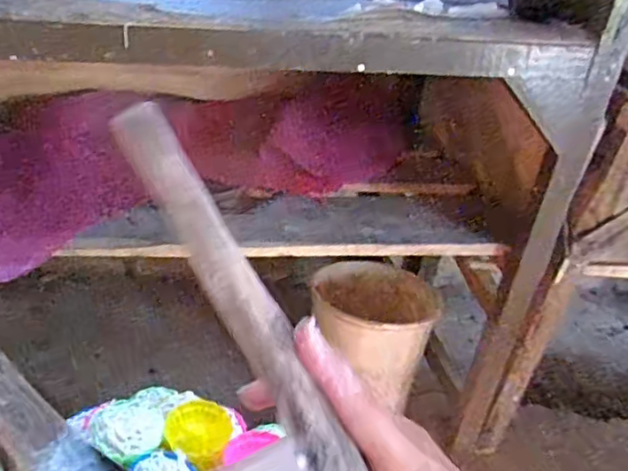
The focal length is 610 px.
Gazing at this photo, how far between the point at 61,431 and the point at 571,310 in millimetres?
1640

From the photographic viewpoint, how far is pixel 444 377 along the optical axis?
111.9 centimetres

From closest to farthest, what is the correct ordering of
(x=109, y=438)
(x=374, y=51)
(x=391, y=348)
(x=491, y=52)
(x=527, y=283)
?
(x=109, y=438) < (x=374, y=51) < (x=491, y=52) < (x=527, y=283) < (x=391, y=348)

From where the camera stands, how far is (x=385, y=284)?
3.823ft

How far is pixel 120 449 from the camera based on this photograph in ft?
1.658

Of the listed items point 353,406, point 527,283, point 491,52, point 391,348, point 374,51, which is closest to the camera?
point 353,406

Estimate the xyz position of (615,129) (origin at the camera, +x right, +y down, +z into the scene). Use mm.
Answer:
(382, -137, 839)

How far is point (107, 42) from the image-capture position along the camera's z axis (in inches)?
24.13

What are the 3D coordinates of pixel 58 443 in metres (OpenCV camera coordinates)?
(-0.108, 0.088, 0.248)

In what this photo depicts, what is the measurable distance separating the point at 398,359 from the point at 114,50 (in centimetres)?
69.4

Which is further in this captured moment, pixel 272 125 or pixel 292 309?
pixel 292 309

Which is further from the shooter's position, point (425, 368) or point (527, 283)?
point (425, 368)

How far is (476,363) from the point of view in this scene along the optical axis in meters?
1.060

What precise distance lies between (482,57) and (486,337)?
0.464 metres

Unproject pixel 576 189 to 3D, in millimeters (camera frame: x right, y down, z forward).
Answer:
(345, -63, 867)

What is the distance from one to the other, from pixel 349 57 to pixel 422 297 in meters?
0.597

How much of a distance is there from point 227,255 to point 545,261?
2.474 ft

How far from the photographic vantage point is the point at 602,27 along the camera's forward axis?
0.722m

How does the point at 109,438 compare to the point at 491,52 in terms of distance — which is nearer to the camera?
the point at 109,438

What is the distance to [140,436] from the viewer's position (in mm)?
519

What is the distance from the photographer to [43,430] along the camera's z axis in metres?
0.242

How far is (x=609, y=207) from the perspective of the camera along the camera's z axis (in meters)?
0.911

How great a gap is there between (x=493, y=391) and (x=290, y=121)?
550 millimetres
